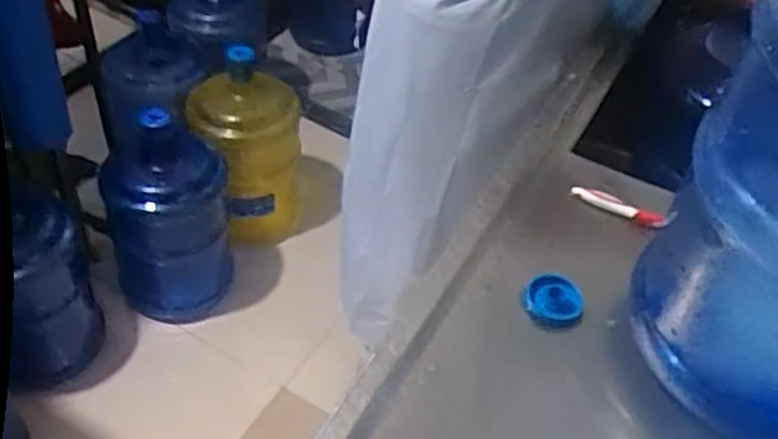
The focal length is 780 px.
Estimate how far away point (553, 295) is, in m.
0.78
